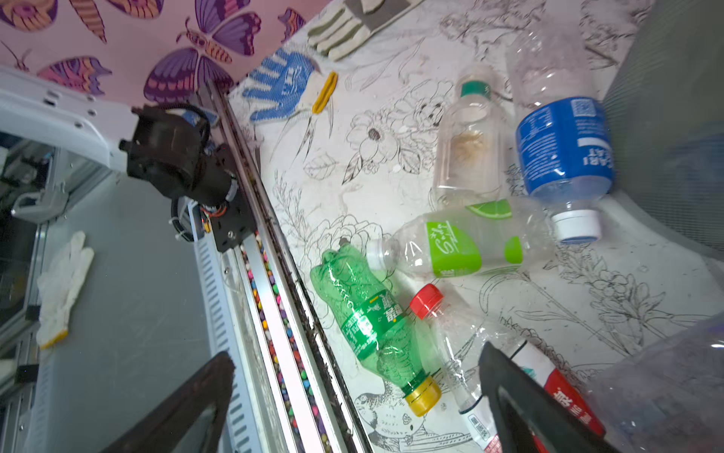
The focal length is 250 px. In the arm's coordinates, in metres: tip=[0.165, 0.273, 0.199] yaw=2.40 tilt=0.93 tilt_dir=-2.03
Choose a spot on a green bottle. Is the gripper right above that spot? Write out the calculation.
Green bottle: at (373, 323)
Where the gripper would land: (419, 352)
Offset right in the picture ≈ -0.034 m
Offset up in the picture ≈ 0.022 m
Picture right, in the arm's axes = (cos(yaw), sin(yaw)) = (cos(2.40), sin(2.40)) = (-0.737, 0.675)
Picture up, in the arm's axes = (-sin(yaw), cos(yaw)) = (-0.675, -0.737)
Move = offset right × picture right + offset up × picture up = -0.034 × (-0.737, 0.675) + 0.022 × (-0.675, -0.737) = (0.010, -0.039) m
Goal = tip + move = (0.165, 0.273) + (0.010, -0.039) = (0.175, 0.234) m
Distance to move = √(0.010² + (-0.039)²) = 0.040 m
Lined up (within 0.02 m)? 0.040 ≥ 0.02, so no
